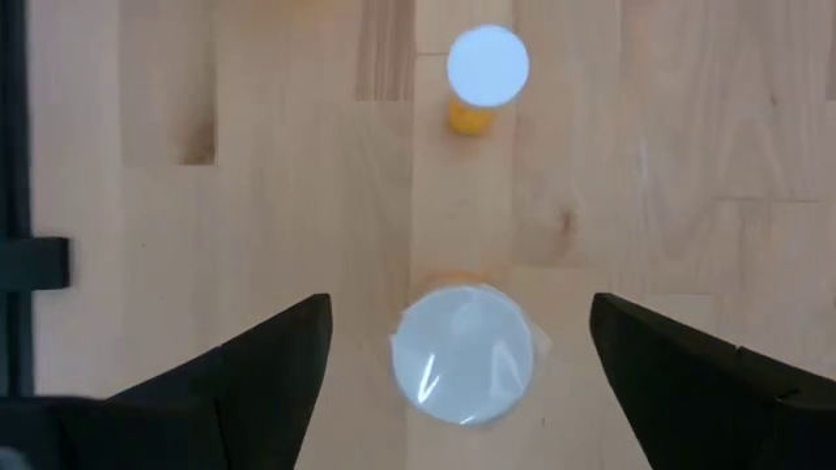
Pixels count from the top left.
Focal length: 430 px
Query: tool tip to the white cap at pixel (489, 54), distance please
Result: About 82 millimeters from the white cap at pixel (489, 54).
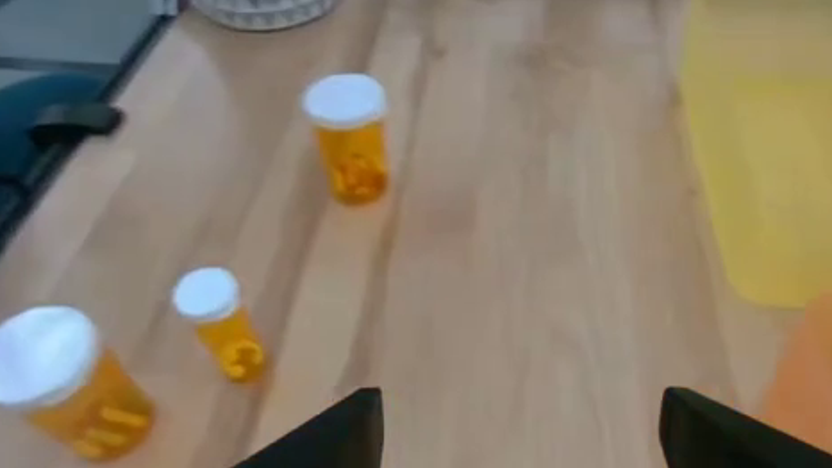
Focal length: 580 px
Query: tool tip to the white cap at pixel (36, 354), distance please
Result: About 212 millimeters from the white cap at pixel (36, 354).
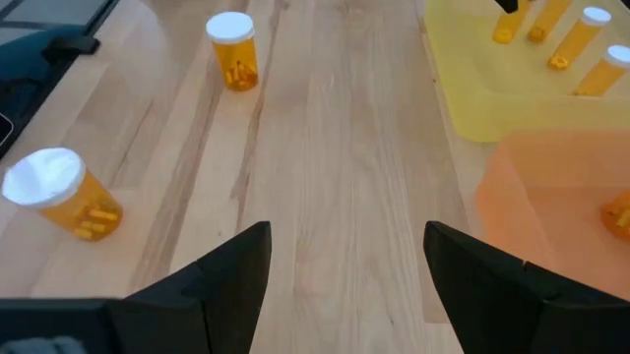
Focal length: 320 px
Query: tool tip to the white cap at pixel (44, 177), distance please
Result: About 210 millimeters from the white cap at pixel (44, 177).
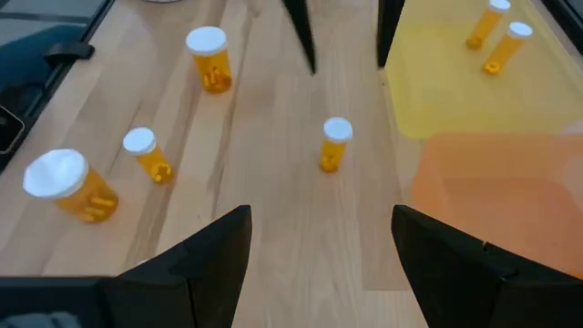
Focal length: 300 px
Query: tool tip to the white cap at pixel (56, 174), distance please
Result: About 236 millimeters from the white cap at pixel (56, 174).
